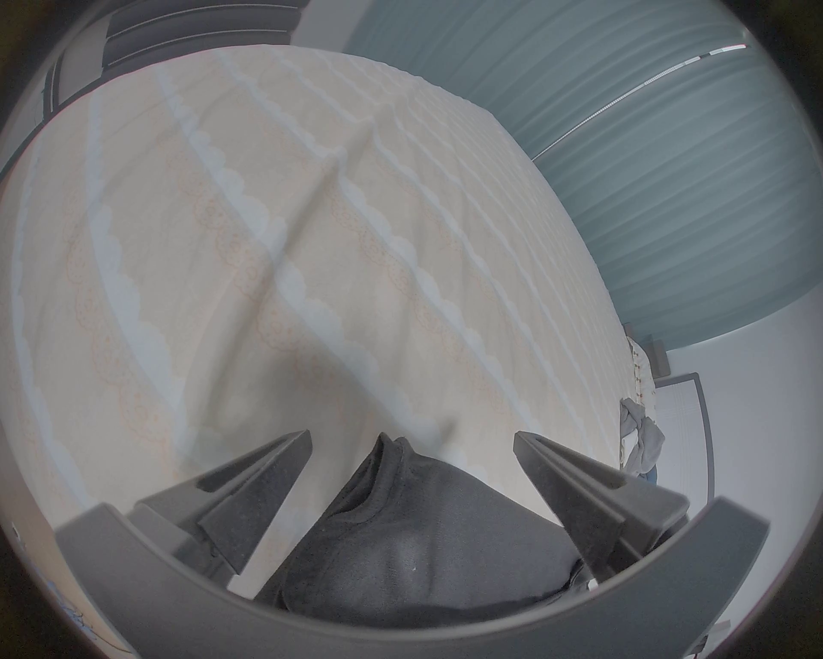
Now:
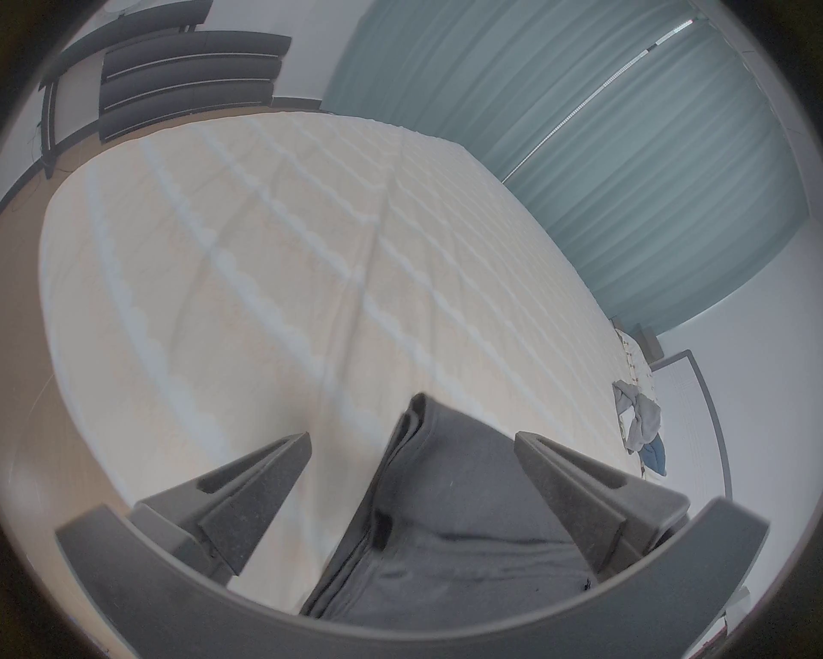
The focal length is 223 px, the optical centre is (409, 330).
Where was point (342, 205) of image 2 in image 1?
[299, 136]
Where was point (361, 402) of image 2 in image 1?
hidden
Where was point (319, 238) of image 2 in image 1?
[238, 178]
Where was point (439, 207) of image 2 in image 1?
[449, 161]
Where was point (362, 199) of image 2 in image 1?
[334, 132]
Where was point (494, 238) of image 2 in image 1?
[517, 212]
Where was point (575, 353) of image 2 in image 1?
[591, 367]
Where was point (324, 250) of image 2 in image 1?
[238, 195]
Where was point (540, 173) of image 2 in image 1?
[572, 156]
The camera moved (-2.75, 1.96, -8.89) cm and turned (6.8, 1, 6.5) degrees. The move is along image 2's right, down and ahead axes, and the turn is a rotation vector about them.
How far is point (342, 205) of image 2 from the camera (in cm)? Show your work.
Match in image 1: (299, 136)
Lens distortion: too large to triangulate
Estimated depth ≈ 23.3 cm
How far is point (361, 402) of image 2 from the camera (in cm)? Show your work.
Match in image 1: hidden, so can't triangulate
Estimated depth ≈ 15.0 cm
